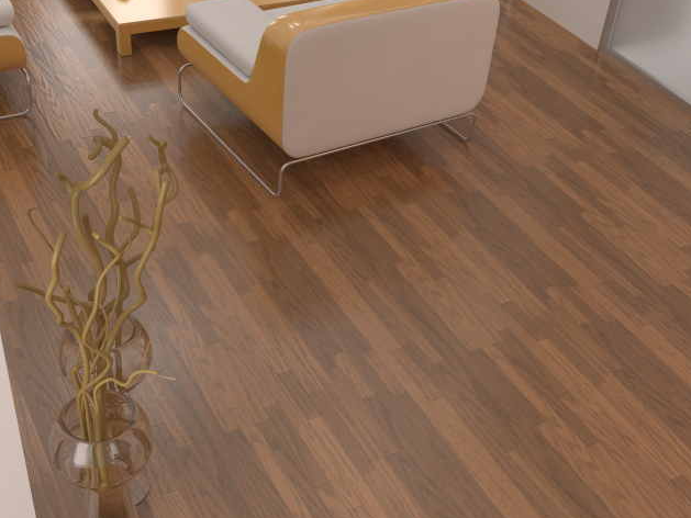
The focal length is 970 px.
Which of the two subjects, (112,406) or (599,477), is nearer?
(112,406)

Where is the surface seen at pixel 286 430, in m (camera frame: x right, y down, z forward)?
(-0.16, 0.47, 2.65)

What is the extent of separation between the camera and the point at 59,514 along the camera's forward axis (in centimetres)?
238

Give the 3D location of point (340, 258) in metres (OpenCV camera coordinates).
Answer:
(-0.02, 0.00, 3.27)

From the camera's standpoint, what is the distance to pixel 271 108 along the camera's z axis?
3.32m

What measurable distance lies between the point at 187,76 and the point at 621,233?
1.93 meters

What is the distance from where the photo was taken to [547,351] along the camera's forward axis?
298 centimetres

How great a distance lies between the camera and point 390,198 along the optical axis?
3.58 metres

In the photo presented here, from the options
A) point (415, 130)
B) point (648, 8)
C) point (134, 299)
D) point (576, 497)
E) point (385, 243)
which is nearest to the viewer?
point (576, 497)

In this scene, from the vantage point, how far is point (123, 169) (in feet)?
11.8

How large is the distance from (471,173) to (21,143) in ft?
5.58

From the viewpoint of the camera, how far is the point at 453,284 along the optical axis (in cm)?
321

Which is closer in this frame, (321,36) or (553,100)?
(321,36)

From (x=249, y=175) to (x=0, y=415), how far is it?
200cm

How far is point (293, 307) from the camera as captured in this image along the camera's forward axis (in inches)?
120

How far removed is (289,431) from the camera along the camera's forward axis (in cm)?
264

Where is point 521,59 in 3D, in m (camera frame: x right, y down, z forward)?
(0.83, -0.94, 4.59)

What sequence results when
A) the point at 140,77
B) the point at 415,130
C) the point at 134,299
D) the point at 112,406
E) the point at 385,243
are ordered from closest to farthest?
the point at 112,406 → the point at 134,299 → the point at 385,243 → the point at 415,130 → the point at 140,77

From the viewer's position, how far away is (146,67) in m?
4.22

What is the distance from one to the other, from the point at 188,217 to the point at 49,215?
0.46m

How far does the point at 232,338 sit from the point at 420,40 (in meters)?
1.28

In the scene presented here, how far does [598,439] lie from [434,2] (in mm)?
1599
